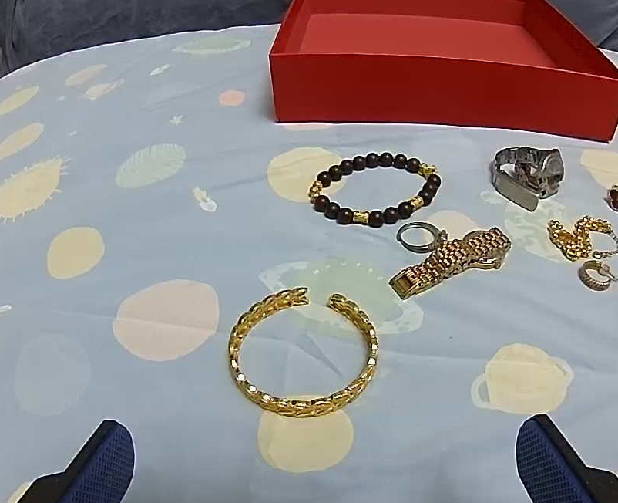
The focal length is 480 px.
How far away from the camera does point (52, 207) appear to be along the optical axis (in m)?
0.27

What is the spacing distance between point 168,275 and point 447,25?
15.38 inches

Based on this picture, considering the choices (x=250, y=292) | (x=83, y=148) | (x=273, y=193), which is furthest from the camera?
(x=83, y=148)

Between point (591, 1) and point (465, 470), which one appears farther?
point (591, 1)

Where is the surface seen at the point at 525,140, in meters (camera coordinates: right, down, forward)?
(0.142, -0.076, 0.288)

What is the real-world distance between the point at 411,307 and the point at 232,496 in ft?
0.35

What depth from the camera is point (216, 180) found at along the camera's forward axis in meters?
0.27

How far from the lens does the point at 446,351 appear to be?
0.603ft

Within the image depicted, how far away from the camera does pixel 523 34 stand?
0.43 meters

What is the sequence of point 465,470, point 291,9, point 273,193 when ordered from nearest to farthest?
1. point 465,470
2. point 273,193
3. point 291,9

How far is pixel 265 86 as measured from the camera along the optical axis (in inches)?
13.88

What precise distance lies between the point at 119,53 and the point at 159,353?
1.288ft

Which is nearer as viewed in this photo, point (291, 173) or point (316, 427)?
point (316, 427)

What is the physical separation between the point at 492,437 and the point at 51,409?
0.18 meters

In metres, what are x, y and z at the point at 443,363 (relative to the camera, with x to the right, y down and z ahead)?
(0.053, 0.044, 0.180)

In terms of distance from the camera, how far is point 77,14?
2.890ft

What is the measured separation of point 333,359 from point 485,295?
0.245ft

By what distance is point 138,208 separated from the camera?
0.857 ft

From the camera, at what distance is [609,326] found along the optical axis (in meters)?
0.18

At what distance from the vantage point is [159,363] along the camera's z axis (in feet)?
0.62

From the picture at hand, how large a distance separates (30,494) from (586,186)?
0.30m

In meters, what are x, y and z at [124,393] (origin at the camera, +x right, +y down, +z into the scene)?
(-0.076, 0.057, 0.179)

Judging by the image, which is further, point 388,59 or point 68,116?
point 68,116
